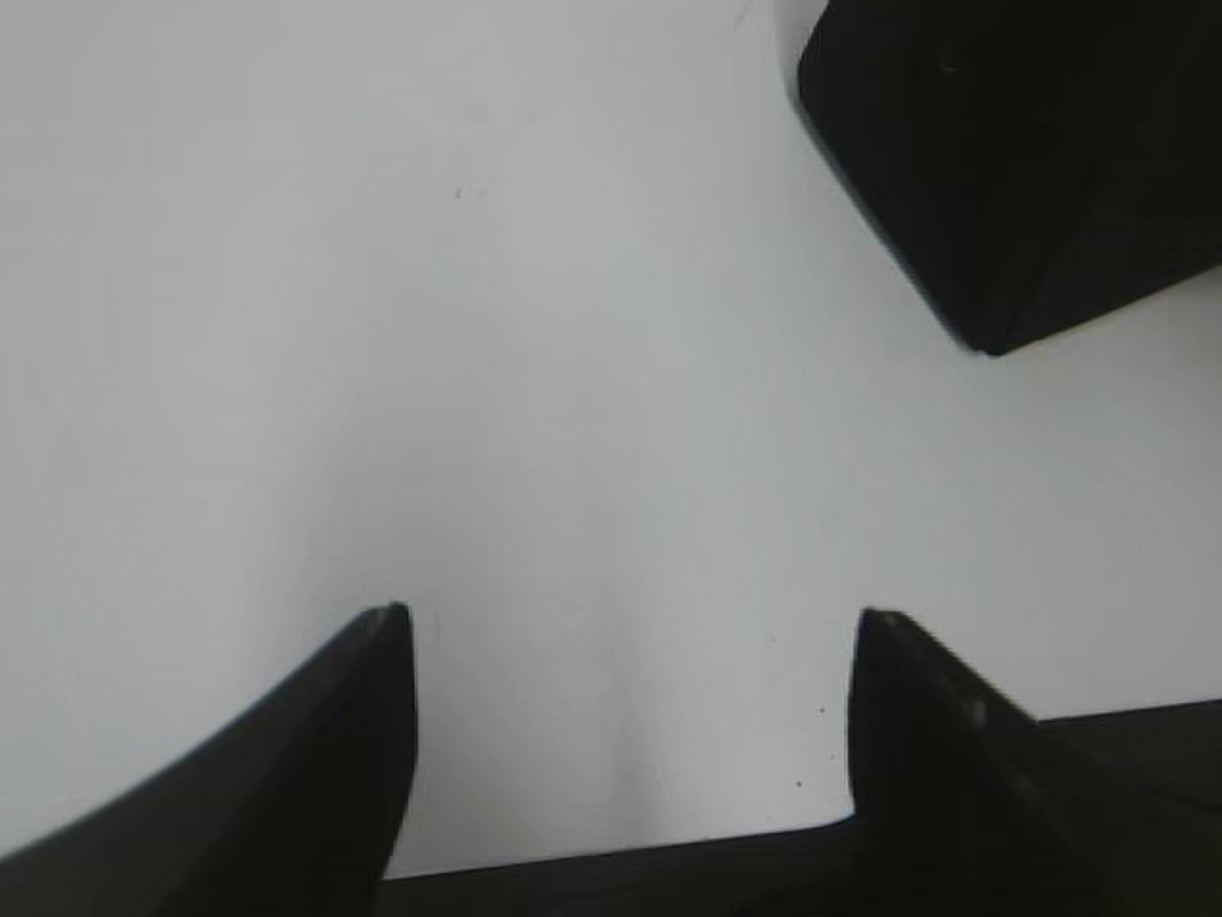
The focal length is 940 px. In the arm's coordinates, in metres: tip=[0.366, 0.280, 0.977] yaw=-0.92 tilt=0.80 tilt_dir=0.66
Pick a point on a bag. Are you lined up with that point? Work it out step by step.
Bag: at (1024, 163)
Spot straight below the gripper: (625, 792)
Gap right in the picture ≈ 0.138 m
Gap up in the picture ≈ 0.201 m
Picture right, in the arm's axes = (cos(yaw), sin(yaw)) = (cos(-0.92), sin(-0.92)) = (0.606, -0.796)
Picture up, in the arm's axes = (-sin(yaw), cos(yaw)) = (0.796, 0.606)
Move = gap right * picture right + gap up * picture up = 0.138 * (0.606, -0.796) + 0.201 * (0.796, 0.606) = (0.244, 0.012) m
Target = tip + move = (0.366, 0.280) + (0.244, 0.012) = (0.610, 0.292) m
Length of the move = sqrt(0.244^2 + 0.012^2) = 0.244 m
Lined up (within 0.02 m)? 0.244 >= 0.02, so no
